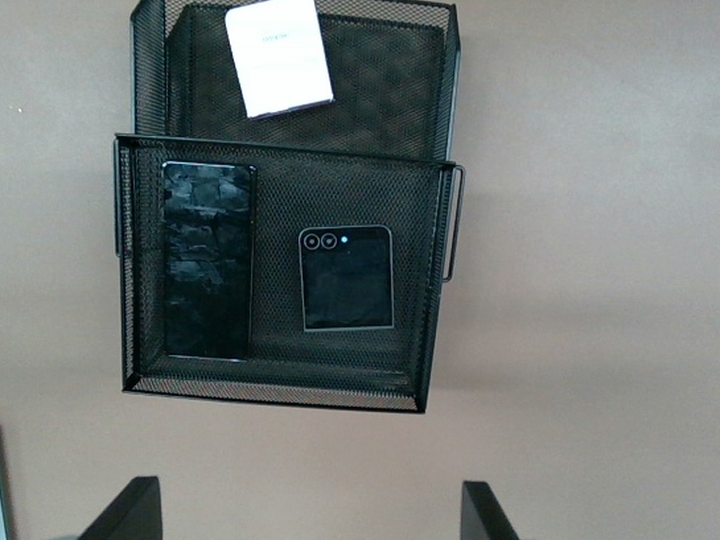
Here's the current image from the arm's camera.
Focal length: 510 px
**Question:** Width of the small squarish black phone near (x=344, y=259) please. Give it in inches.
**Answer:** 3.4 in

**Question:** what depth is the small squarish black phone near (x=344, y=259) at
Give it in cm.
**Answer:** 48.2 cm

